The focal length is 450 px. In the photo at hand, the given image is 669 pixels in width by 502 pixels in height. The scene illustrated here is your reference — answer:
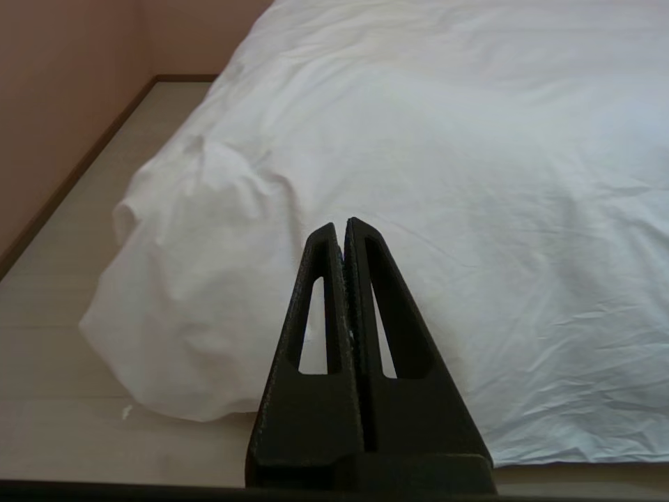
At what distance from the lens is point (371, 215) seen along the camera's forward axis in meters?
0.506

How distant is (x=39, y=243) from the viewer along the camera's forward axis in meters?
1.255

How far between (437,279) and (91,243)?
43.59 inches

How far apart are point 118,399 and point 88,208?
2.542 feet

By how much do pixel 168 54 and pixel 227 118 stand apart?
2344 mm

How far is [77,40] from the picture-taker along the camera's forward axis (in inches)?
64.10

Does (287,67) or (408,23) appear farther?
(408,23)

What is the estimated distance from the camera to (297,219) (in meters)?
0.504

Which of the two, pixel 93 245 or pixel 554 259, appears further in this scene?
pixel 93 245

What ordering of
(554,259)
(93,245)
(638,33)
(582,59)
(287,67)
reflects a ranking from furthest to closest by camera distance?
(93,245)
(638,33)
(582,59)
(287,67)
(554,259)

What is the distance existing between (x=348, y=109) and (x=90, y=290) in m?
0.893

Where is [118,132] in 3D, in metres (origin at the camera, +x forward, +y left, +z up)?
(1.947, 0.953, 0.527)

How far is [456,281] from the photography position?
20.36 inches

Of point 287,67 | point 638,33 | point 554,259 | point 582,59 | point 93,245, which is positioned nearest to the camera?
point 554,259

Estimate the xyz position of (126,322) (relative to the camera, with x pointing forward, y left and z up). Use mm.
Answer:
(573, 271, -93)

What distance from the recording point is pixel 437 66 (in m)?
0.635

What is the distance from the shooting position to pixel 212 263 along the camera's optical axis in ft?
1.712

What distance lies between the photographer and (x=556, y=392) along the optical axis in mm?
581

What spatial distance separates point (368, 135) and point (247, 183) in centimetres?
14.9

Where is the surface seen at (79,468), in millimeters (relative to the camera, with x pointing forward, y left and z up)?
(764, 452, -384)

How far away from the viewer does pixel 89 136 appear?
171.2 centimetres

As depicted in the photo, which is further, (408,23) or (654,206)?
(408,23)

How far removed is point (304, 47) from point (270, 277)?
1.211 feet
